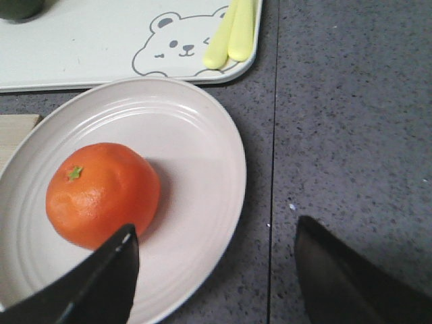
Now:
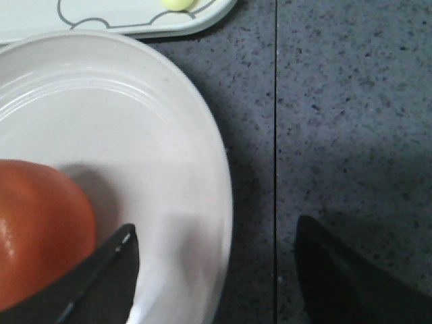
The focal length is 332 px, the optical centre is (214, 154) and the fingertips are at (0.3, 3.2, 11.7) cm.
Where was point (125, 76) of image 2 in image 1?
[178, 105]
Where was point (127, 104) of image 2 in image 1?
[178, 123]
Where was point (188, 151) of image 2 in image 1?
[218, 152]
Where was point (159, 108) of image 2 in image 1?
[200, 125]
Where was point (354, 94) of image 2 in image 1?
[323, 121]
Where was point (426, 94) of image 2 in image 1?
[366, 122]
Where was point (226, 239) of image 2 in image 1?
[240, 200]
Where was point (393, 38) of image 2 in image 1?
[348, 89]
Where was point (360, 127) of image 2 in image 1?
[326, 140]
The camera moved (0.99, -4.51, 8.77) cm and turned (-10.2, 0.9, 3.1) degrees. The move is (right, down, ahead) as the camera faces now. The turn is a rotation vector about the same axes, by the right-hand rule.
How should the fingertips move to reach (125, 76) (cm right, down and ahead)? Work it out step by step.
Same point in image 1: (178, 105)
Lens distortion: small
Without the rotation = (178, 105) rotated by (10.2, -0.9, -3.1) degrees = (167, 44)
Shift in x = 167 - 125 = 42 px
Pixels from centre = 167 - 214 = -47 px
Depth = (focal length × move right - pixels from centre × move ahead) / shift = (332 × 0.99 - (-47) × 8.77) / 42 = (328.68 - (-412.19)) / 42 = 740.87 / 42 = 17.6 cm
Right of the camera = (x - centre x) × depth / focal length = (125 - 214) × 17.6 / 332 = -4.7 cm
Down from the camera = (y - centre y) × depth / focal length = (76 - 154) × 17.6 / 332 = -4.1 cm
Offset = (right, down, depth) - fingertips = (-4.7, -4.1, 17.6) - (0.3, 3.2, 11.7) = (-5.0, -7.3, 5.9) cm
Would closing now pinch that exact spot? no
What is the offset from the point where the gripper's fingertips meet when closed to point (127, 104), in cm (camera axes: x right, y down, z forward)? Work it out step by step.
Same point in image 1: (178, 123)
Lens distortion: small
Without the rotation = (178, 123) rotated by (10.2, -0.9, -3.1) degrees = (168, 64)
Shift in x = 168 - 127 = 41 px
Pixels from centre = 168 - 214 = -46 px
Depth = (focal length × move right - pixels from centre × move ahead) / shift = (332 × 0.99 - (-46) × 8.77) / 41 = (328.68 - (-403.42)) / 41 = 732.1 / 41 = 17.9 cm
Right of the camera = (x - centre x) × depth / focal length = (127 - 214) × 17.9 / 332 = -4.7 cm
Down from the camera = (y - centre y) × depth / focal length = (104 - 154) × 17.9 / 332 = -2.7 cm
Offset = (right, down, depth) - fingertips = (-4.7, -2.7, 17.9) - (0.3, 3.2, 11.7) = (-5.0, -5.9, 6.2) cm
Would closing now pinch that exact spot? no
